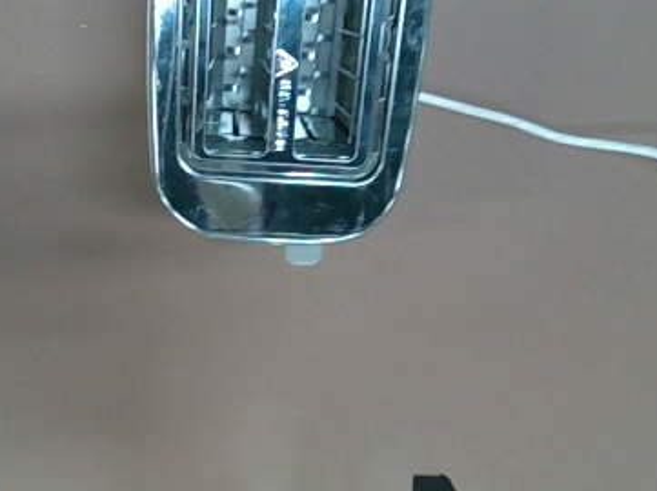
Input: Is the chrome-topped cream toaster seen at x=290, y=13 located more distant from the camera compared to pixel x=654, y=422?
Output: no
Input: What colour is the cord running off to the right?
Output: The cord is white.
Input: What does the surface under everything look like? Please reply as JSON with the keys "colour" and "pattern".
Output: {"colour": "brownish grey", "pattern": "plain"}
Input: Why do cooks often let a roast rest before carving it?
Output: Resting helps the meat hold on to its juices, so less runs out when it's cut.
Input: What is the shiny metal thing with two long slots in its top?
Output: A two-slot toaster
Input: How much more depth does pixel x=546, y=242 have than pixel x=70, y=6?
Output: 12.2 cm
